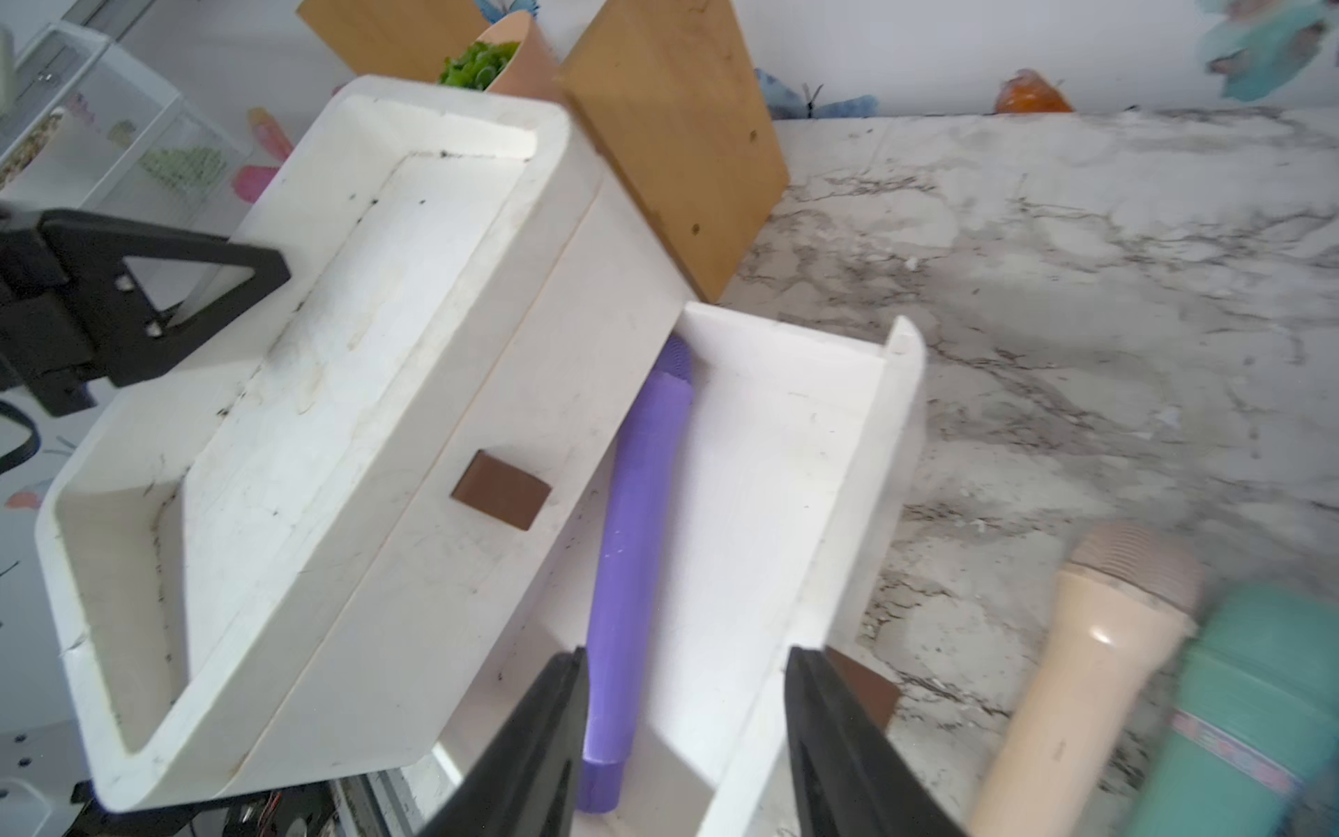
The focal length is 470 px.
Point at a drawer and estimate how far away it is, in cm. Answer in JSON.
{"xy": [806, 423], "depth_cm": 26.9}
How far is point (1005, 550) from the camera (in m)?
0.271
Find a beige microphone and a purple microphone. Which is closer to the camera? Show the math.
Beige microphone: at (1127, 588), depth ≈ 20.7 cm
Purple microphone: at (657, 416), depth ≈ 26.7 cm
Depths: 20.7 < 26.7
Closer to the camera: beige microphone
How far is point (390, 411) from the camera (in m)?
0.163
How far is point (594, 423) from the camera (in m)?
0.226
